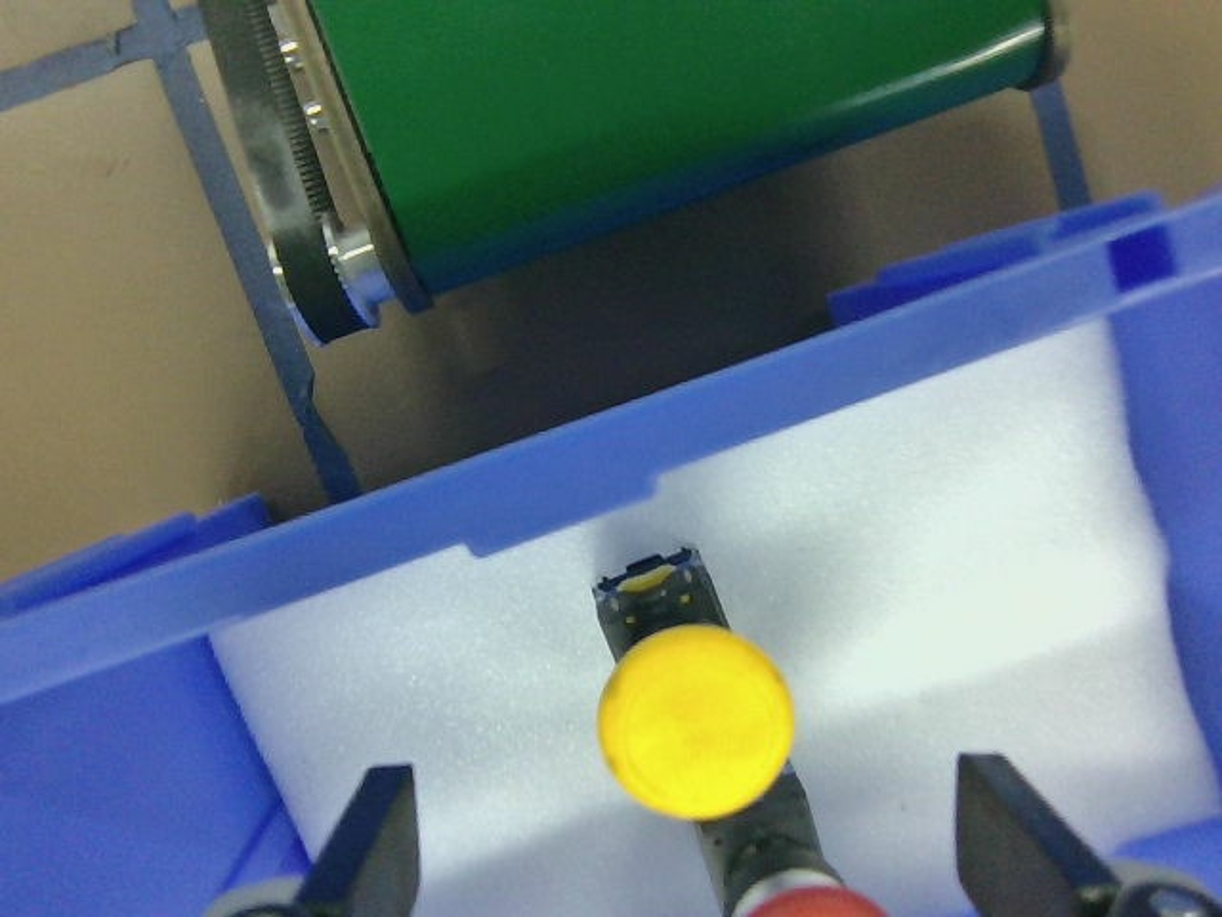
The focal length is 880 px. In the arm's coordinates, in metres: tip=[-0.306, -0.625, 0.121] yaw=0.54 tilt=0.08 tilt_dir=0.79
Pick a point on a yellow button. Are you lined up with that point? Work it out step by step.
Yellow button: at (695, 715)
Where the gripper would land: (675, 766)
Error right in the image ≈ 0.003 m
Error up in the image ≈ 0.010 m
Image right, in the arm's axes = (cos(yaw), sin(yaw)) = (cos(0.54), sin(0.54)) = (0.858, 0.514)
Image up, in the arm's axes = (-sin(yaw), cos(yaw)) = (-0.514, 0.858)
Move = error right × image right + error up × image up = 0.003 × (0.858, 0.514) + 0.010 × (-0.514, 0.858) = (-0.003, 0.010) m
New position = tip + move = (-0.306, -0.625) + (-0.003, 0.010) = (-0.309, -0.615) m
Length of the move = √((-0.003)² + 0.010²) = 0.010 m
Lined up (within 0.02 m)? 0.010 < 0.02, so yes
